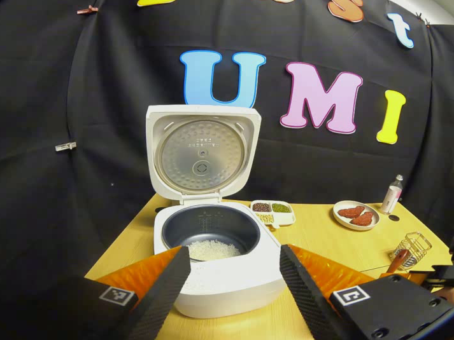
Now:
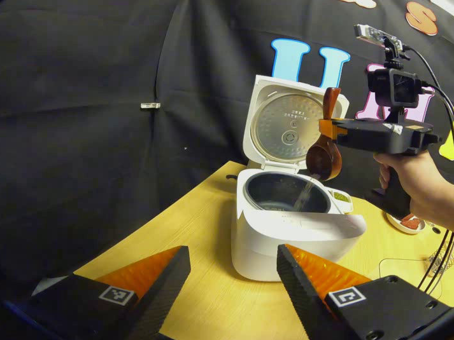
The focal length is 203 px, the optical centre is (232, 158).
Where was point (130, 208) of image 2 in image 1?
[78, 254]
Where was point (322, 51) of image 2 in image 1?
[235, 57]
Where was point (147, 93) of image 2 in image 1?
[61, 133]
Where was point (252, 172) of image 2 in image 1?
[170, 211]
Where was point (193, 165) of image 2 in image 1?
[125, 199]
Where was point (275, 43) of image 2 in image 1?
[184, 57]
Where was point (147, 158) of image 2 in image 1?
[77, 200]
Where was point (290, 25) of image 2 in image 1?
[199, 34]
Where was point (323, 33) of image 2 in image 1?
[235, 37]
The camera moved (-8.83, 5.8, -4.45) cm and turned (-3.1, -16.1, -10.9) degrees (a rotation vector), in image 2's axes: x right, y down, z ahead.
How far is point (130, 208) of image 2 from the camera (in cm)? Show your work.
In image 1: (78, 254)
Lens distortion: too large to triangulate
Depth by eye ≈ 93.9 cm
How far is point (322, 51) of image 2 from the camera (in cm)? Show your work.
In image 1: (235, 57)
Lens distortion: too large to triangulate
Depth by eye ≈ 66.9 cm
